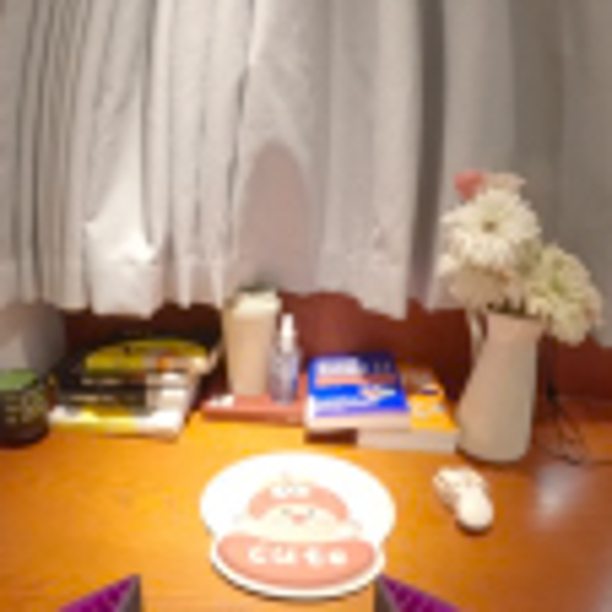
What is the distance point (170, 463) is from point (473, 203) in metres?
0.525

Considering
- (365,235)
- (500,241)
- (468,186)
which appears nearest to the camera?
(500,241)

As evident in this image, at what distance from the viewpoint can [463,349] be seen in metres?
0.832

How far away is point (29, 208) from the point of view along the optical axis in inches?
24.30

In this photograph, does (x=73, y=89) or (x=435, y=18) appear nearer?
(x=73, y=89)

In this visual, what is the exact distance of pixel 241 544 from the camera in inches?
17.49

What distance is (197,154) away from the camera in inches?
22.87

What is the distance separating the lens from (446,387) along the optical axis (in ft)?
2.721

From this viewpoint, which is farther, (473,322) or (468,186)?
(473,322)

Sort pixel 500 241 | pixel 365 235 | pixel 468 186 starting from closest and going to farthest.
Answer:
pixel 500 241
pixel 468 186
pixel 365 235

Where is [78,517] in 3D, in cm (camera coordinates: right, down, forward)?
(-26.8, 24.2, 47.3)

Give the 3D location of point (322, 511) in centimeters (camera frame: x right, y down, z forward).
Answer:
(2.3, 23.6, 51.5)

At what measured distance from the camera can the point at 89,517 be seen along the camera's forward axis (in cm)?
47.5

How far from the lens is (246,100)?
0.567m

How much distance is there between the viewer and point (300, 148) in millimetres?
628

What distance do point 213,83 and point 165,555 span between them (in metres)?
0.563

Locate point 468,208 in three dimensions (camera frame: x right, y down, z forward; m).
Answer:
(0.203, -0.128, 0.562)

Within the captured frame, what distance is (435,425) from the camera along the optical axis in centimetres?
65.3

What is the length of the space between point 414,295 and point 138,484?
488 millimetres

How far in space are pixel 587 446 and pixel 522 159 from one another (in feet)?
1.578

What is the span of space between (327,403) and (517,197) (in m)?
0.390

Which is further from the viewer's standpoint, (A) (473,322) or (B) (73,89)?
(A) (473,322)

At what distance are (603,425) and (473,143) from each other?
0.557 meters
